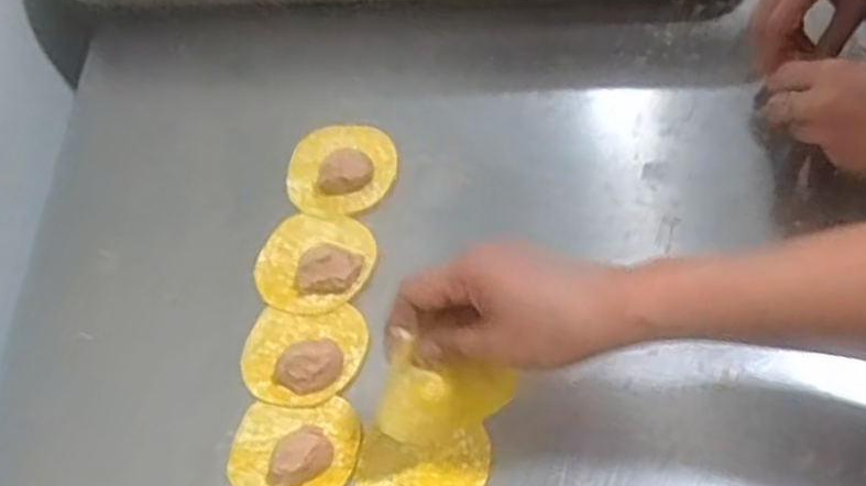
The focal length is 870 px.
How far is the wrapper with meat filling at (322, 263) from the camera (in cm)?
58.4
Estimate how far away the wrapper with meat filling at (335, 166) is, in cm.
62.3
